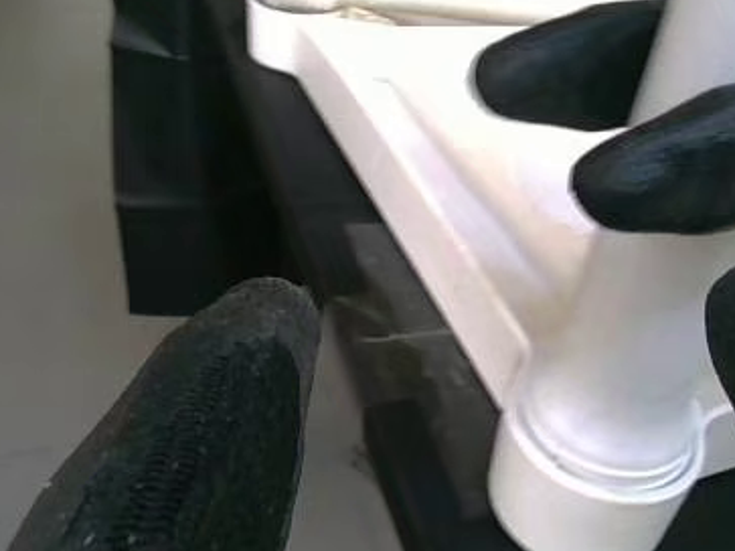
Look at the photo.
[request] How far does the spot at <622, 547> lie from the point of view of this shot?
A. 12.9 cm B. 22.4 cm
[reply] B.
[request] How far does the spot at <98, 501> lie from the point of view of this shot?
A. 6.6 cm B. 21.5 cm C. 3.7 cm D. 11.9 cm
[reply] A.
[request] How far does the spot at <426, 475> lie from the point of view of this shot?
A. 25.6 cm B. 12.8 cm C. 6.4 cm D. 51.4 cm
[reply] A.
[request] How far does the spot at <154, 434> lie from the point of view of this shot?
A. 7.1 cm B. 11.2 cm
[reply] A.
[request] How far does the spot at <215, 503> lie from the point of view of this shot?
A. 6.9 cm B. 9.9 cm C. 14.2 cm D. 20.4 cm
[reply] A.
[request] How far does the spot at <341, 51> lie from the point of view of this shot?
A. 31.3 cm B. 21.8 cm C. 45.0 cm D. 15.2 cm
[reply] C.
